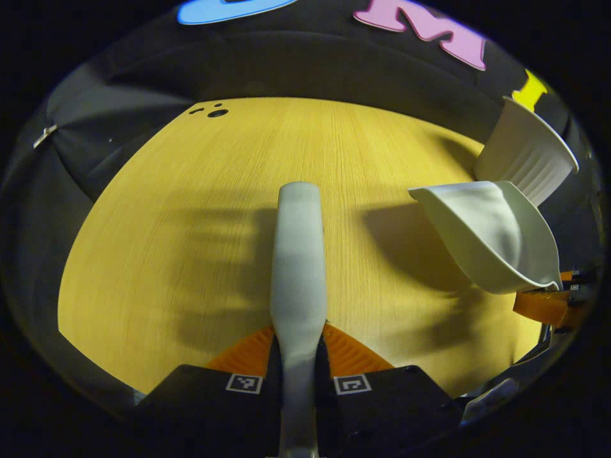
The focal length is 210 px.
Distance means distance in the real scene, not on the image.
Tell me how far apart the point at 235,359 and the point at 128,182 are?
15.67 inches

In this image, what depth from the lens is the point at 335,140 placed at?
345mm

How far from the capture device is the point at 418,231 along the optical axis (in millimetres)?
238

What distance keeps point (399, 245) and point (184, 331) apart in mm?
260

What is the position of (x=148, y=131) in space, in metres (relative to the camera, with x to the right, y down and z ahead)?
(-0.497, -0.360, 0.435)

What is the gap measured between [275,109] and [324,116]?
126 mm

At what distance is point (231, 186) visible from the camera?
259 millimetres

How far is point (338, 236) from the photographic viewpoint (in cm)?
22.9

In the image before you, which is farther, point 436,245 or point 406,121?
point 406,121

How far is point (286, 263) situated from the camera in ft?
0.429

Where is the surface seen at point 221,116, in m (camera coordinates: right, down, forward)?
(-0.202, -0.317, 0.401)

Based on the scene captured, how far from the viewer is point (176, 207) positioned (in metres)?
0.237

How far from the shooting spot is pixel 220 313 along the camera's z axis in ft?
0.550

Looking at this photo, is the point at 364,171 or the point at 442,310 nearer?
the point at 442,310

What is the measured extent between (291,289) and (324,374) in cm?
6.2

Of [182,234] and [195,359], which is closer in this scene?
[195,359]

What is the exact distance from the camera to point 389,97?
0.409 meters

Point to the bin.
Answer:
[525, 156]
